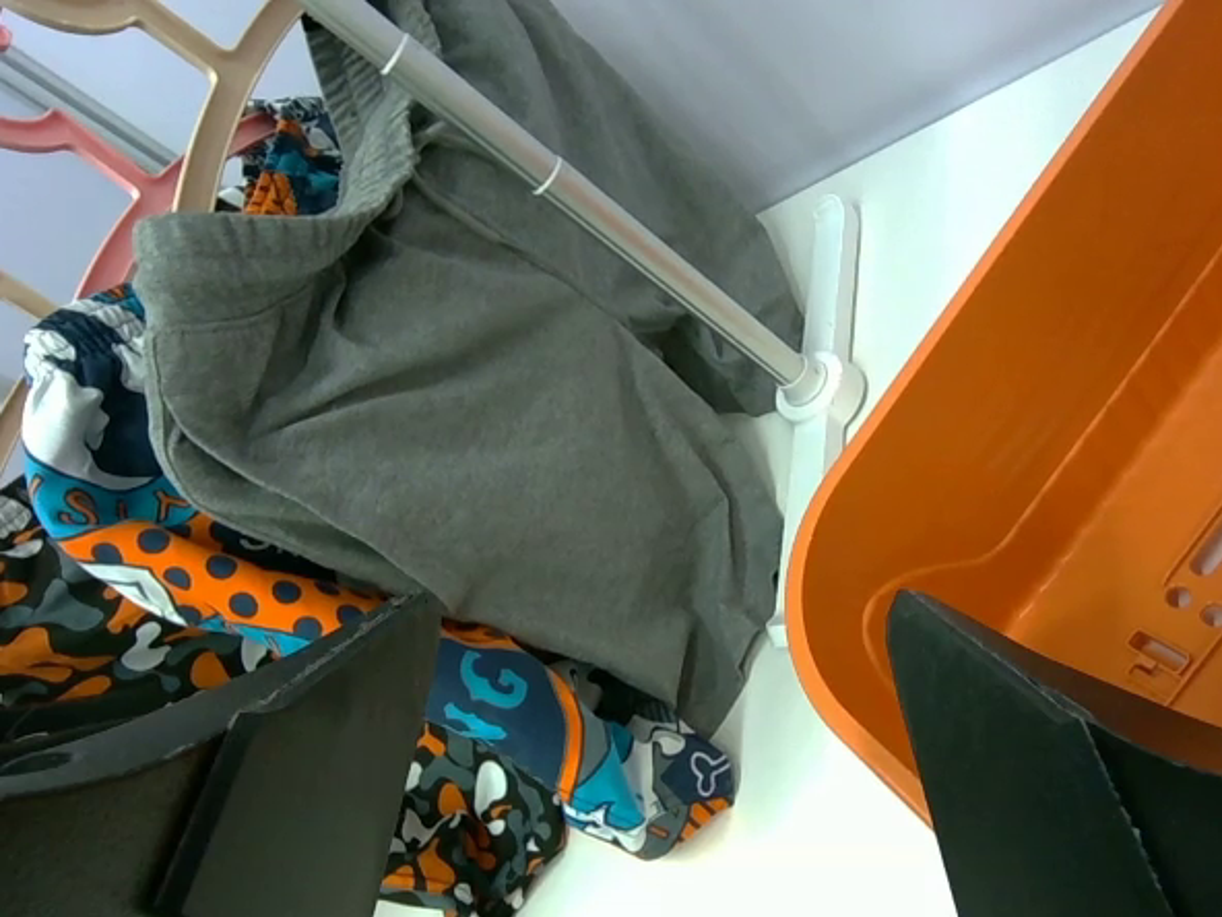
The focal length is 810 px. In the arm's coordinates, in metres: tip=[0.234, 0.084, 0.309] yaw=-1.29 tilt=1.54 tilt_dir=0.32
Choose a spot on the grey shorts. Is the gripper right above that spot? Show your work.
Grey shorts: at (475, 434)
Where the gripper would land: (1152, 875)
Gap right in the picture ≈ -0.198 m
Gap up in the picture ≈ 0.212 m
Picture right, in the arm's axes = (cos(yaw), sin(yaw)) = (cos(-1.29), sin(-1.29)) = (0.277, -0.961)
Picture up, in the arm's axes = (-sin(yaw), cos(yaw)) = (0.961, 0.277)
Move = gap right × picture right + gap up × picture up = -0.198 × (0.277, -0.961) + 0.212 × (0.961, 0.277) = (0.149, 0.249) m
New position = tip + move = (0.234, 0.084) + (0.149, 0.249) = (0.383, 0.333) m
Distance to move = √(0.149² + 0.249²) = 0.290 m
Lined up (within 0.02 m)? 0.290 ≥ 0.02, so no
